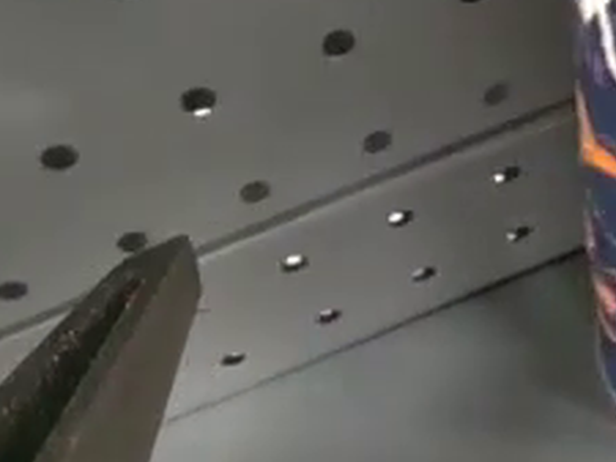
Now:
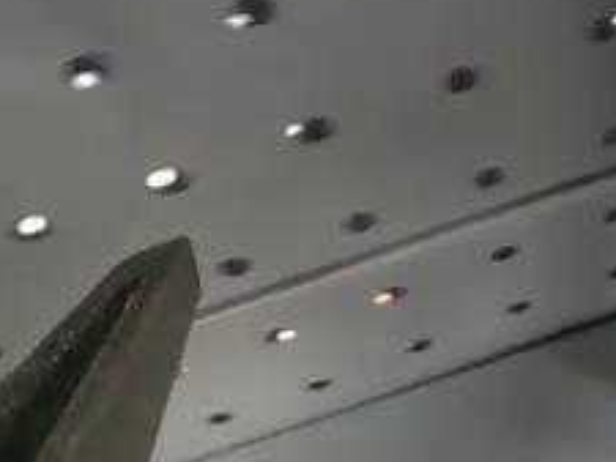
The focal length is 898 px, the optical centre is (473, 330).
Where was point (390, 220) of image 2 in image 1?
[283, 188]
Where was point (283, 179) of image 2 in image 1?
[177, 150]
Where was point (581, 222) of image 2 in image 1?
[475, 184]
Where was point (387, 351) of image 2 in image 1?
[297, 323]
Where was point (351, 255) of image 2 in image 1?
[250, 225]
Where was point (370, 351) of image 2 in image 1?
[281, 323]
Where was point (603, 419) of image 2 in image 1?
[512, 375]
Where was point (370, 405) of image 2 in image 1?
[287, 378]
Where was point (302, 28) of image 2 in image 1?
out of view
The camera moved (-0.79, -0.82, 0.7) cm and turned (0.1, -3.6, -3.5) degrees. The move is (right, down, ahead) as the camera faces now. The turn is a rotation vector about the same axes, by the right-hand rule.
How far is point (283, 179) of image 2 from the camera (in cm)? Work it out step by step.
In image 1: (177, 150)
Lens distortion: small
With the camera's turn undone = (177, 150) rotated by (-0.1, 3.6, 3.5) degrees = (250, 139)
Parallax in y = 139 - 179 = -40 px
Pixels from centre = 139 - 330 = -191 px
Depth = (focal length · move down - pixels from centre · move ahead) / parallax = (898 · (-0.82) - (-191) · 0.7) / (-40) = (-736.36 - (-133.7)) / (-40) = -602.66 / (-40) = 15.1 cm
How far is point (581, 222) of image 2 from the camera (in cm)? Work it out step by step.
In image 1: (475, 184)
Lens distortion: small
With the camera's turn undone = (475, 184) rotated by (-0.1, 3.6, 3.5) degrees = (540, 187)
Parallax in x = 540 - 581 = -41 px
Pixels from centre = 540 - 473 = 67 px
Depth = (focal length · move right - pixels from centre · move ahead) / parallax = (898 · (-0.79) - 67 · 0.7) / (-41) = (-709.42 - 46.9) / (-41) = -756.32 / (-41) = 18.4 cm
